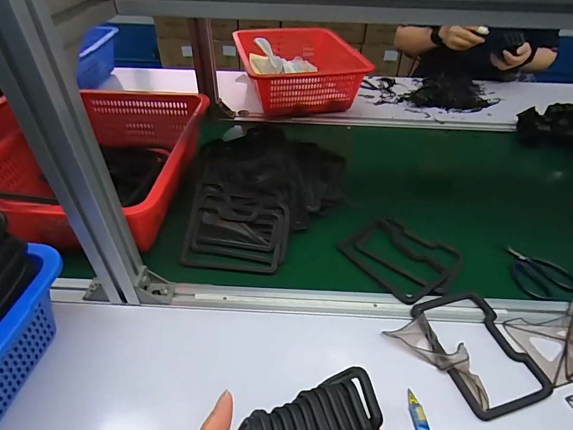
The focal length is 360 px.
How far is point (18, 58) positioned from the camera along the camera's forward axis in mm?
282

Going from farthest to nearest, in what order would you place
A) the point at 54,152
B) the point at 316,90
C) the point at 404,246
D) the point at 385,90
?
the point at 385,90 → the point at 316,90 → the point at 404,246 → the point at 54,152

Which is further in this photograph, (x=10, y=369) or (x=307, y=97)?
(x=307, y=97)

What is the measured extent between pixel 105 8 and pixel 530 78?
2.724 metres

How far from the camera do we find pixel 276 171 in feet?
1.951

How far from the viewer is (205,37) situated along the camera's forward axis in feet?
2.555

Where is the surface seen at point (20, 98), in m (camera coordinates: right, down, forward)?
(-0.220, -0.097, 0.299)

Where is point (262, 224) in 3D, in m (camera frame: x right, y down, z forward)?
(-0.040, 0.016, 0.588)

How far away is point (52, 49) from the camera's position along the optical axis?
11.77 inches

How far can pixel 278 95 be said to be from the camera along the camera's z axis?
855 millimetres

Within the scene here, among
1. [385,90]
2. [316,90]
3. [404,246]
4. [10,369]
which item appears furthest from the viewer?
[385,90]

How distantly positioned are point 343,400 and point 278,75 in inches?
28.35

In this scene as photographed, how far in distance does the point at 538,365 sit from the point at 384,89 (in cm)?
81.5

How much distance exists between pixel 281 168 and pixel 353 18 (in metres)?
0.693

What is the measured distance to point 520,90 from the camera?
3.311 feet

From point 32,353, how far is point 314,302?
336 mm

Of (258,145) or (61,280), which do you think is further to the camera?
(258,145)

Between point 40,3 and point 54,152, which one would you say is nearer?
point 40,3

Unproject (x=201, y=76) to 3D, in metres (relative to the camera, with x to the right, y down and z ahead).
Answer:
(-0.195, -0.316, 0.824)

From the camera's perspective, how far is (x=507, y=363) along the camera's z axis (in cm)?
43.5

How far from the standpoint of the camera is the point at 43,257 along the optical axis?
1.282 feet

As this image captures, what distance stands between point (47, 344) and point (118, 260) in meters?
0.128

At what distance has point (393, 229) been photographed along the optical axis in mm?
605
